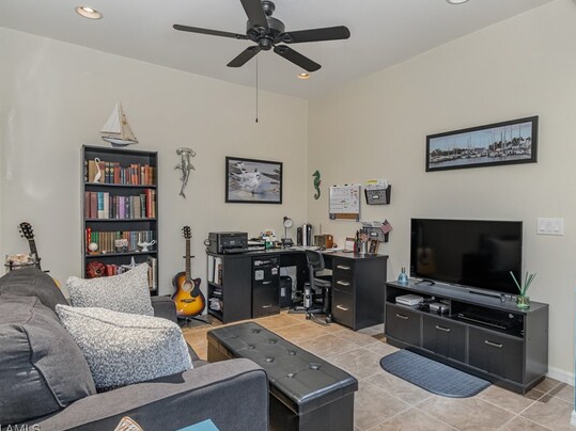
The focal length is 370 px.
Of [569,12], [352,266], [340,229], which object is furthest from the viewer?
[340,229]

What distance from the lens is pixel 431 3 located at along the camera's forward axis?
108 inches

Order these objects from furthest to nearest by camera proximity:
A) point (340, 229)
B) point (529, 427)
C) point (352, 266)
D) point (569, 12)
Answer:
point (340, 229) → point (352, 266) → point (569, 12) → point (529, 427)

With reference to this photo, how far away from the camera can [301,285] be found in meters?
5.16

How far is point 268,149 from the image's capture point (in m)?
5.05

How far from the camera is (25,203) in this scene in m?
3.56

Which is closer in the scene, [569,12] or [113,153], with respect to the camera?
[569,12]

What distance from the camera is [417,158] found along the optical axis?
3739 mm

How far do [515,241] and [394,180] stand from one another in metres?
1.51

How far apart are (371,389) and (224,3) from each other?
3095 mm

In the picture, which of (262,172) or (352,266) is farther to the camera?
(262,172)

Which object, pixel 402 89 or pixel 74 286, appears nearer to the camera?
pixel 74 286

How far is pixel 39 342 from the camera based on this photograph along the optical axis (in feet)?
3.61

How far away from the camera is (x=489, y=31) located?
3074 mm

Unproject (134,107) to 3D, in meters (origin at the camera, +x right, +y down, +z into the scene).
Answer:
(-1.66, -1.18, 4.06)

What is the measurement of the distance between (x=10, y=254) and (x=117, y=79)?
2.00 m

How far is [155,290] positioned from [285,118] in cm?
284

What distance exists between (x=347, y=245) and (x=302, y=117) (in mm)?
2064

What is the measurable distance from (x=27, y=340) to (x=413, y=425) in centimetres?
204

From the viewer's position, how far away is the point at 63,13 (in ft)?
10.3

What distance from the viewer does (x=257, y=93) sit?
193 inches

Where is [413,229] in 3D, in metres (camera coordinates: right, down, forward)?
(1.24, 0.14, 3.54)

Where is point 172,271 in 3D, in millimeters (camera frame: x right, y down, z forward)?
(-1319, 645, 4293)
